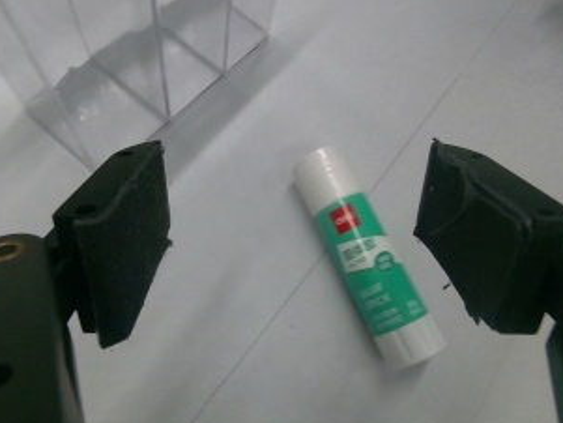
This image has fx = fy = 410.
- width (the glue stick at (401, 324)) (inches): 1.0
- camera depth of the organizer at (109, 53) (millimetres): 141
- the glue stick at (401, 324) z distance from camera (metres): 0.159
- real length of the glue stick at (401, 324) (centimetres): 9.4
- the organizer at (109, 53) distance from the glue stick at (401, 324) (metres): 0.147
